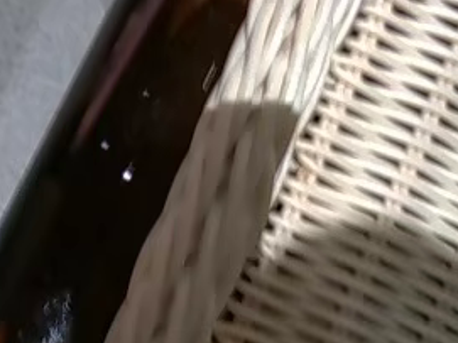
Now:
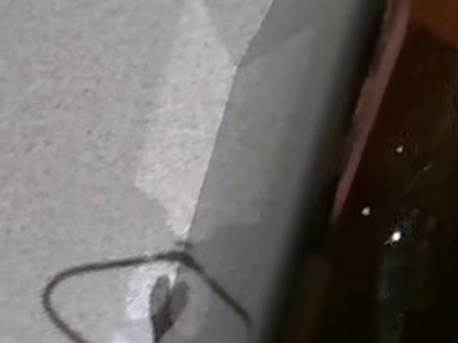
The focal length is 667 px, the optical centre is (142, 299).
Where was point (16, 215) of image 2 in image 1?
out of view
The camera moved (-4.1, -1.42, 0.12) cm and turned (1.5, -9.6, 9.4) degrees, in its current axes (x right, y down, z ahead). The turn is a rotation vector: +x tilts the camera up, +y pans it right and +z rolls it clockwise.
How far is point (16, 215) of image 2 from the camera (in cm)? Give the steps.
Same point in image 1: out of view, so can't triangulate
Depth by eye ≈ 49.7 cm
